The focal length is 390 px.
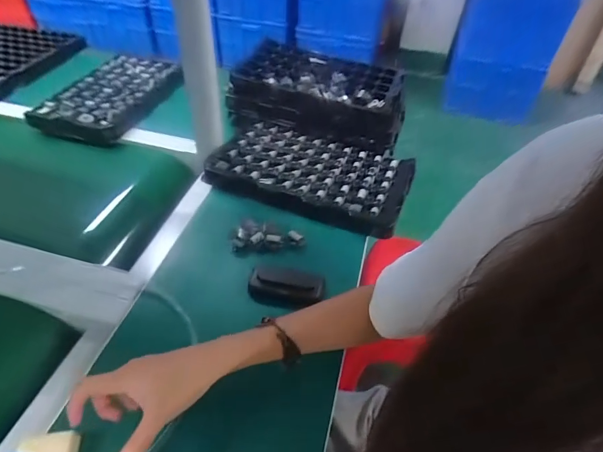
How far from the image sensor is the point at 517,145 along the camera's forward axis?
2.090m

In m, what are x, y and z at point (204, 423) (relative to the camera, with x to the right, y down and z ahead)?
(-0.111, 0.224, 0.437)

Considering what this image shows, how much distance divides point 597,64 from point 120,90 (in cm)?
233.4

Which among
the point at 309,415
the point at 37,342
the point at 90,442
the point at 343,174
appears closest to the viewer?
the point at 90,442

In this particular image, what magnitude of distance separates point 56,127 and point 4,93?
0.232 m

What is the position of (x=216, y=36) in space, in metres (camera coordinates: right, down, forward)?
(-0.544, -1.212, 2.476)

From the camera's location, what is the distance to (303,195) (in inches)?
26.38

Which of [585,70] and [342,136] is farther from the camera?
[585,70]

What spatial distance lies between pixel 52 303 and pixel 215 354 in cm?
28.7

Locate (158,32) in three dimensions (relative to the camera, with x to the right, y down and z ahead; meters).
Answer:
(-0.929, -1.254, 2.504)

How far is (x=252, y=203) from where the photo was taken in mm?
673

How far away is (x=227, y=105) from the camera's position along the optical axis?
0.820m

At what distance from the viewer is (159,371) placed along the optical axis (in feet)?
1.226

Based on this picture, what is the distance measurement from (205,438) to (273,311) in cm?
17.2

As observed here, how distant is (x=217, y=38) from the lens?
8.163 feet

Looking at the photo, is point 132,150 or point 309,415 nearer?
point 309,415

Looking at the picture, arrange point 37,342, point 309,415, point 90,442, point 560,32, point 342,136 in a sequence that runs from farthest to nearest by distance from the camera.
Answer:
point 560,32 > point 342,136 > point 37,342 > point 309,415 > point 90,442

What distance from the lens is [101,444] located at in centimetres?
40.1

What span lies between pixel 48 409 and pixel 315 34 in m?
1.951

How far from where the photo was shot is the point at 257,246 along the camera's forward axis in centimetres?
60.6

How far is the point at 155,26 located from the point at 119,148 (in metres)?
2.064

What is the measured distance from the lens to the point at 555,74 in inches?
75.30

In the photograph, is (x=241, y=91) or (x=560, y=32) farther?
(x=560, y=32)
